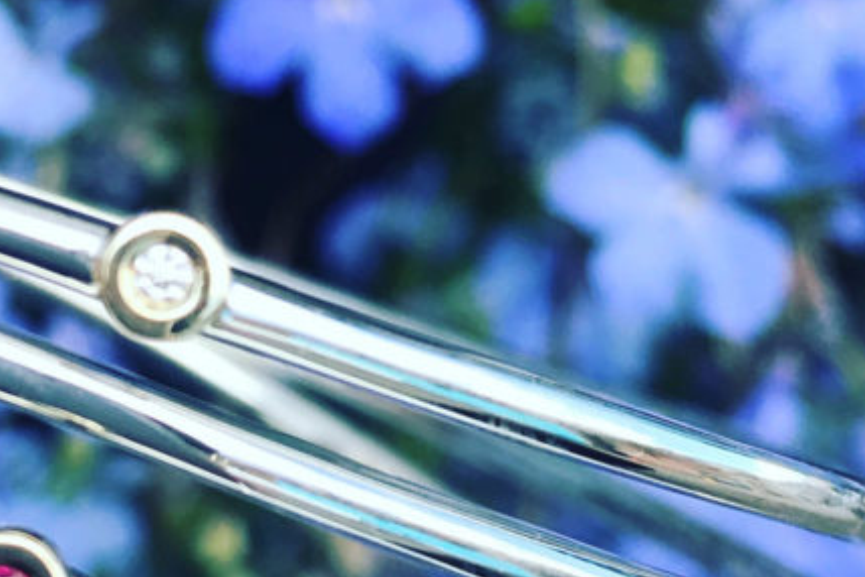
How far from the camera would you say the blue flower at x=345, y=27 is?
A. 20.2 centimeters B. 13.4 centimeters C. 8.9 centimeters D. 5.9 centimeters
B. 13.4 centimeters
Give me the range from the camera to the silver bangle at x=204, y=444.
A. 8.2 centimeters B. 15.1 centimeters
A. 8.2 centimeters
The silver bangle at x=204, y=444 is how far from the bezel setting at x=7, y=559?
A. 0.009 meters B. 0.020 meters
A. 0.009 meters
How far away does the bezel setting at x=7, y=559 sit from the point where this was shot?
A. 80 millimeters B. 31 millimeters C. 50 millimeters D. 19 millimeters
A. 80 millimeters
